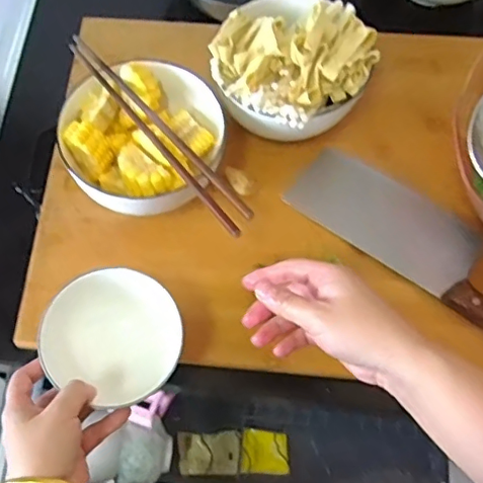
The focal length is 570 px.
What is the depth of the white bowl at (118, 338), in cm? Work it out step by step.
Edge pixels: (37, 337), (183, 337)
Physical size: about 12.0 cm
Apparent size = 183 - 37 = 146 px
Distance from the camera = focal length * physical size / apparent size = 570 * 12.0 / 146 = 46.8 cm
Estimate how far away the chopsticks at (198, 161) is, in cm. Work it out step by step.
Edge pixels: (70, 39), (240, 233)
Physical size: about 22.7 cm
Apparent size = sqrt((240 - 70)^2 + (233 - 39)^2) = 258 px
Distance from the camera = focal length * physical size / apparent size = 570 * 22.7 / 258 = 50.2 cm
